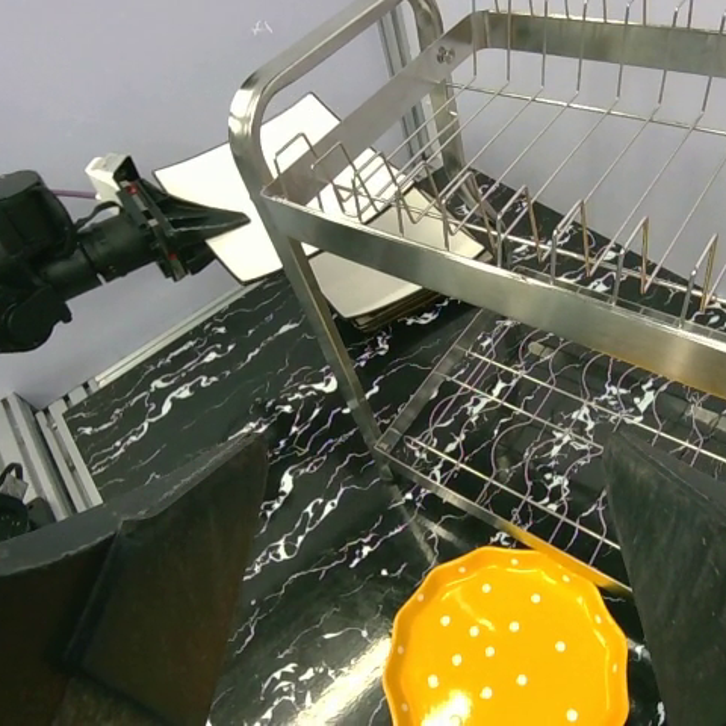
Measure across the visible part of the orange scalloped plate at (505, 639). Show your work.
Actual span ≈ 19.3 cm
Edges: (392, 636), (623, 636)
Span in pixels = 623 - 392 = 231 px
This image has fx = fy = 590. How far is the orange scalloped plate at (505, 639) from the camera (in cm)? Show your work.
Depth = focal length × actual span / span in pixels = 590 × 19.3 / 231 = 49.3 cm
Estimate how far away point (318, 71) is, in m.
0.846
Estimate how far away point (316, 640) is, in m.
0.548
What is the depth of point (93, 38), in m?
0.659
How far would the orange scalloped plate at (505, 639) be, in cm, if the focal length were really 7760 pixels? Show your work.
Depth = focal length × actual span / span in pixels = 7760 × 19.3 / 231 = 648.3 cm
